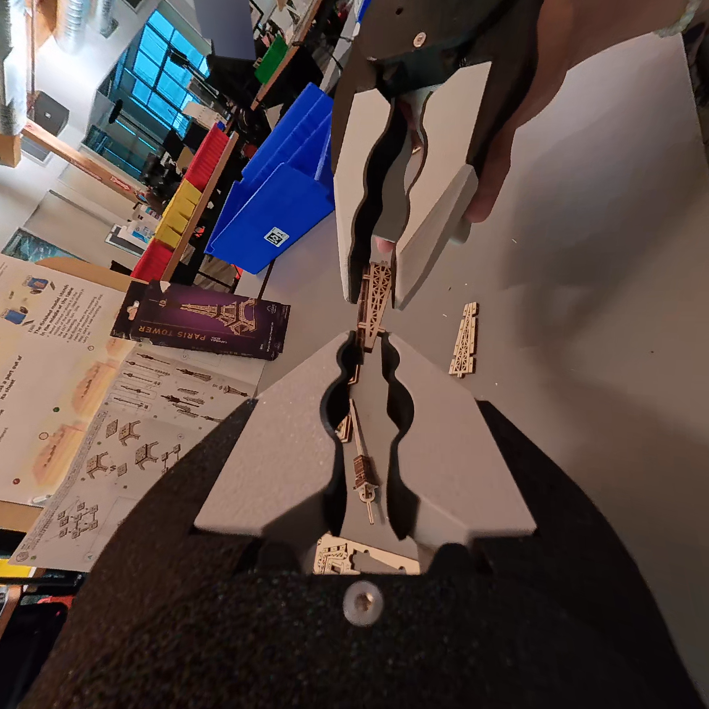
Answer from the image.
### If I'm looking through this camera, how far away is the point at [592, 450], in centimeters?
16.4

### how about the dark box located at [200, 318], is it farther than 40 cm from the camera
yes

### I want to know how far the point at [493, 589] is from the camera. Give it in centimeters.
4.9

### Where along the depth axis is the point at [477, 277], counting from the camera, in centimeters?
27.2

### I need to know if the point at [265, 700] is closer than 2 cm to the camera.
no

